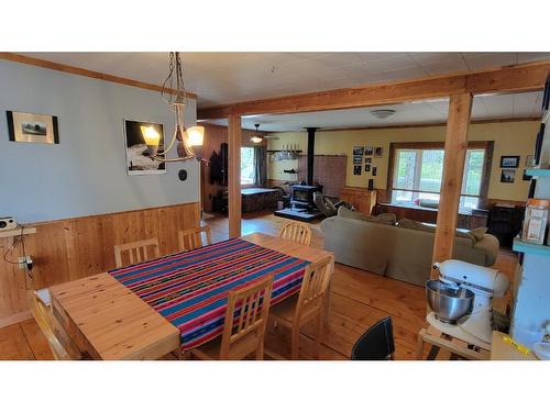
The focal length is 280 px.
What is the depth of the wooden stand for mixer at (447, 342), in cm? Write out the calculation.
Edges: (416, 348), (490, 352)
True size ≈ 39.0 cm
Size in the image = √((490 − 416)² + (352 − 348)²) = 74 px
Distance = focal length × true size ÷ size in the image = 280 × 39.0 ÷ 74 = 147.6 cm
